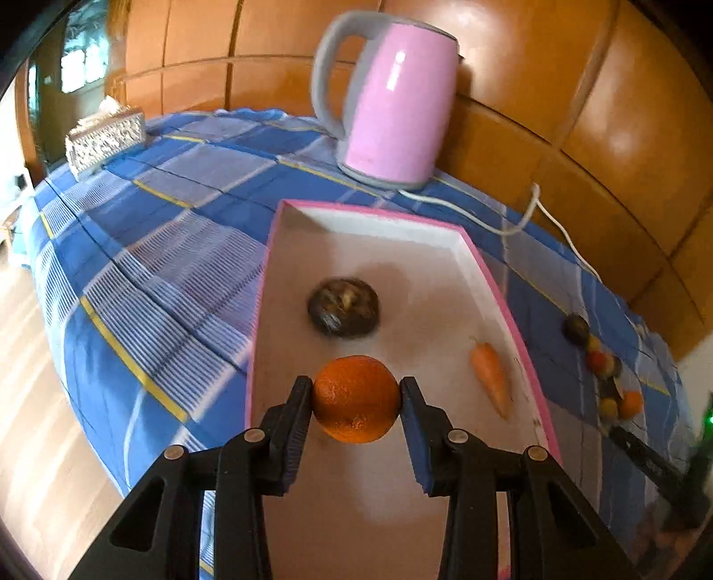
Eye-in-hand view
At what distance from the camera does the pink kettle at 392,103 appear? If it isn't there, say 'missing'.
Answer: ~25.1 centimetres.
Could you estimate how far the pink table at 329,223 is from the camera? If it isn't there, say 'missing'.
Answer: missing
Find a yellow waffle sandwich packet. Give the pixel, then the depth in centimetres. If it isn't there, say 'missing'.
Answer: missing
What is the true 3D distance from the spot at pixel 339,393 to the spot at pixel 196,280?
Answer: ~15.9 centimetres.
